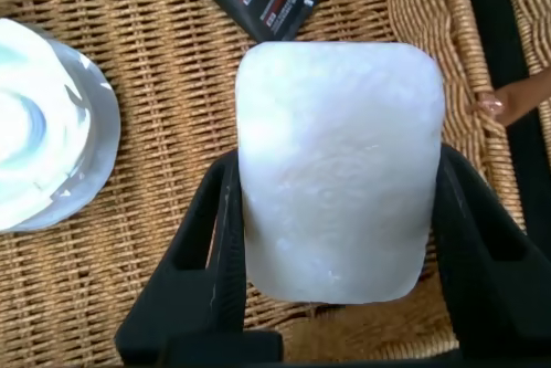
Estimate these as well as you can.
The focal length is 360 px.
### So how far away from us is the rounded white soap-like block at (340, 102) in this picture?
Its depth is about 10.1 centimeters.

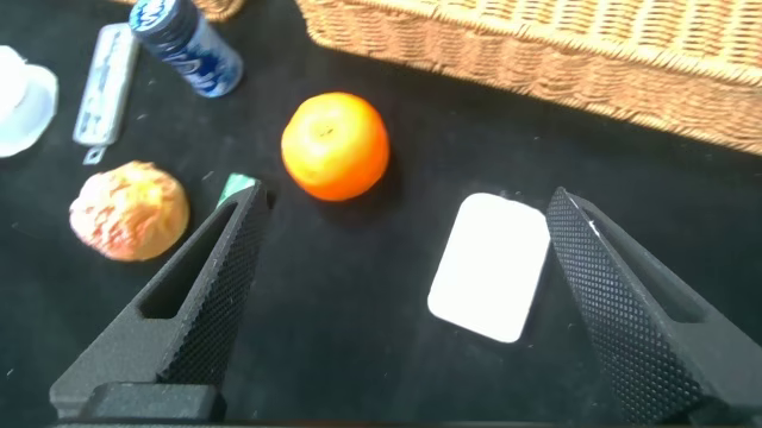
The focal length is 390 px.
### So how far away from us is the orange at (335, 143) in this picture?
Its depth is about 25.0 centimeters.

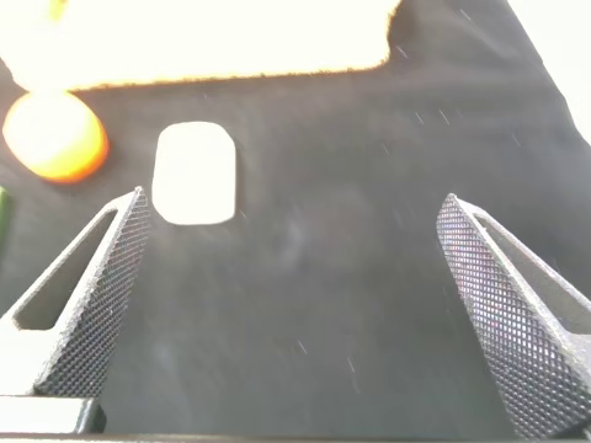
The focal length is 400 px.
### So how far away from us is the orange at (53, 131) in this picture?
Its depth is about 33.0 centimeters.

